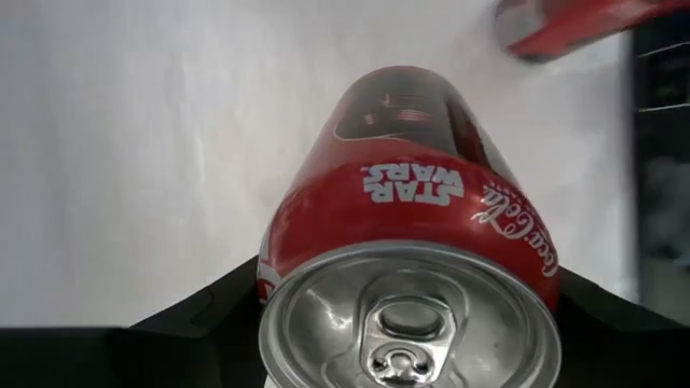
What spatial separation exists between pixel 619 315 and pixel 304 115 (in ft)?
0.748

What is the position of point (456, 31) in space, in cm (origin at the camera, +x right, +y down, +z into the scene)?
(8.2, -12.6, 26.3)

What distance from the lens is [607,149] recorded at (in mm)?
284

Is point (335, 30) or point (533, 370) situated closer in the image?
point (533, 370)

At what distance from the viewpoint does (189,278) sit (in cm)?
26.2

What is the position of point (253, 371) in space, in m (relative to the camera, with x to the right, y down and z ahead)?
(-0.020, 0.038, 0.075)

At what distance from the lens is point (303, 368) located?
0.074 metres

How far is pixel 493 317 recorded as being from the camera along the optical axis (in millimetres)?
67

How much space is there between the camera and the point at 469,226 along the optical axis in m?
0.060

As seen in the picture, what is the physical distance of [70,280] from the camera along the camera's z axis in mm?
254

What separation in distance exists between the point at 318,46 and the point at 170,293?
215 millimetres

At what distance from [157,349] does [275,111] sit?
0.755 ft

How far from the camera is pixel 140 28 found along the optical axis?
0.243m

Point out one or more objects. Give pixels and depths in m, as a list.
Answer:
- can (415, 237): 0.059 m

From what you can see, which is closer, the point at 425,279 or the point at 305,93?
the point at 425,279

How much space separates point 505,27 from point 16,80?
346mm

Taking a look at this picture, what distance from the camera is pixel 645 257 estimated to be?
297mm
